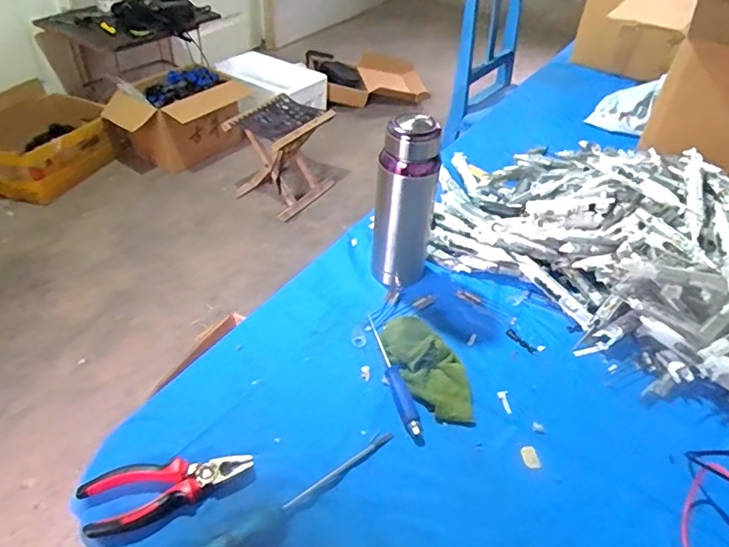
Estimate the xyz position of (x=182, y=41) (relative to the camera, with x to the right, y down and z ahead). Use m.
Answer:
(-0.731, -0.934, 2.154)

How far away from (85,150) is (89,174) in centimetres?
9.0

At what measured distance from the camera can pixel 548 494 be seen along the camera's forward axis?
549mm

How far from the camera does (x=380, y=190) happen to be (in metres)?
0.708

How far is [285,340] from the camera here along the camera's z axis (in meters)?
0.686

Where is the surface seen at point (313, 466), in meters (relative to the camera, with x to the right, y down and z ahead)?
(-0.054, 0.202, 0.559)

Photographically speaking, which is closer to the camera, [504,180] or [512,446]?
[512,446]

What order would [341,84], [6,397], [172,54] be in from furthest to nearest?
[341,84] > [172,54] > [6,397]

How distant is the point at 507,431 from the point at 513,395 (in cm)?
5.3

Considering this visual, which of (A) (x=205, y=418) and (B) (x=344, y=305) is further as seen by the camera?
(B) (x=344, y=305)

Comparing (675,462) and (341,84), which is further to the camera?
(341,84)

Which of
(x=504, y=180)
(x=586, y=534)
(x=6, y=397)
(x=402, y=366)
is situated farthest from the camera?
(x=6, y=397)

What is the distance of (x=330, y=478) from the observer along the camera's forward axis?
55.0 centimetres

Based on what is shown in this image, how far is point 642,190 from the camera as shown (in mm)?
740

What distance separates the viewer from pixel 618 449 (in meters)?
0.594

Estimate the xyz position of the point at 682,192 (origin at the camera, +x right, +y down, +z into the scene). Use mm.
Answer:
(439, -112, 737)

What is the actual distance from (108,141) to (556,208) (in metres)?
1.821

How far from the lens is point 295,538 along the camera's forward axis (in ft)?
1.662

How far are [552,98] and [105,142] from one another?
163.1 centimetres

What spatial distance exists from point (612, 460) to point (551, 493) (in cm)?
8.8

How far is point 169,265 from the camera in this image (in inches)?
65.74

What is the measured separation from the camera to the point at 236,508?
52.4 cm

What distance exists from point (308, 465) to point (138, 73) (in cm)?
223.5
